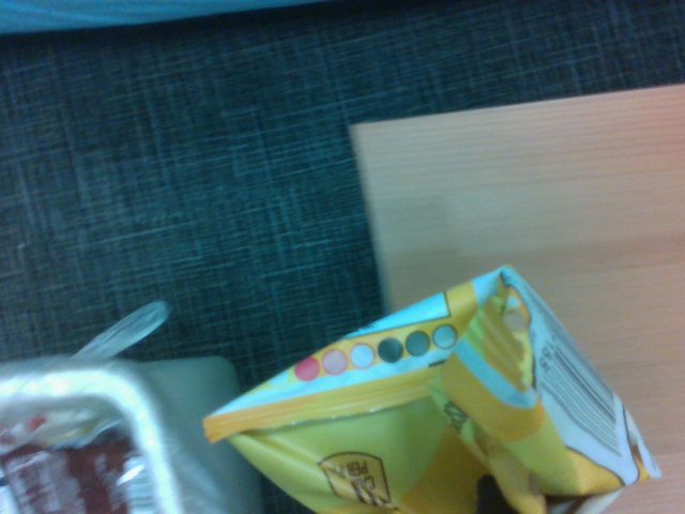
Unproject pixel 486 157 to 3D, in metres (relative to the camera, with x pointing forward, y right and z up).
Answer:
(0.304, 0.067, 0.043)

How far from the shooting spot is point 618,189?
0.30 m

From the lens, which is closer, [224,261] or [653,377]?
[653,377]

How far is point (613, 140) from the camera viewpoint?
11.94 inches

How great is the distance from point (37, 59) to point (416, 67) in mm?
259

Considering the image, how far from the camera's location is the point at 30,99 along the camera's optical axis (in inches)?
17.55

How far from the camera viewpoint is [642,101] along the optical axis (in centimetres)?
30.5

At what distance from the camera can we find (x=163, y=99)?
17.49 inches

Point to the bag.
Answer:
(429, 429)

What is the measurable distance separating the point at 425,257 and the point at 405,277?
0.044 feet

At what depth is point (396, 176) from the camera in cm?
30.4

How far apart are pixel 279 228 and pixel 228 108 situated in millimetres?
90

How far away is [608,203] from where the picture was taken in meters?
0.30

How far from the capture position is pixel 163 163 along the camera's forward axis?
440mm

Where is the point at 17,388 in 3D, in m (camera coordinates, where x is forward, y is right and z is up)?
(0.274, -0.137, -0.058)

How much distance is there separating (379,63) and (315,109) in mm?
54

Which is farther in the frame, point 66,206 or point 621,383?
point 66,206

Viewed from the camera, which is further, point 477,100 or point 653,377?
point 477,100
